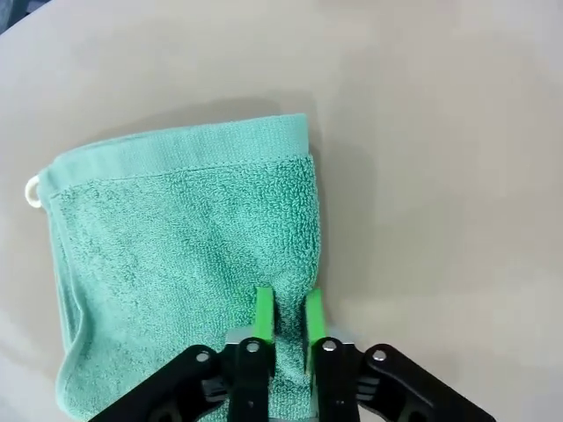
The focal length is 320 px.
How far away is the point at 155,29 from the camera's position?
154mm

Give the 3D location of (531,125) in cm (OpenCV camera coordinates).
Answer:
(13.2, -5.0, 12.7)

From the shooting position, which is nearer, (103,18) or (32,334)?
(103,18)

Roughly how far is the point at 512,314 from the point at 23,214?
1.159 feet

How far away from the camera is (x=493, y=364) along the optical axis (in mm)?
152

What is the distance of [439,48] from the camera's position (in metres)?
0.130

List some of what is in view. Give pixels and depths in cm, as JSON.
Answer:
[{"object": "folded mint-green terry towel", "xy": [185, 255], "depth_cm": 15.0}]

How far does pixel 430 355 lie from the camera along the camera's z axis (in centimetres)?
15.9

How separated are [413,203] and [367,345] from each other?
0.267 ft

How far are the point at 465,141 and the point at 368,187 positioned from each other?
0.184 ft

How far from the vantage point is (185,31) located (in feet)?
0.497

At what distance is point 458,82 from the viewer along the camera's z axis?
0.132m

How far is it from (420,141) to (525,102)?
0.068 m

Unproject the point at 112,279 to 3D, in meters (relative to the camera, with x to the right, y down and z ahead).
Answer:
(-0.096, 0.034, 0.160)

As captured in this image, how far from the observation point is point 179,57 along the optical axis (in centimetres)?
15.5

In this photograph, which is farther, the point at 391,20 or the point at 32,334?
the point at 32,334

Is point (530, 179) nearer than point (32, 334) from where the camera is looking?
Yes

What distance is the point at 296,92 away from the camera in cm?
14.8
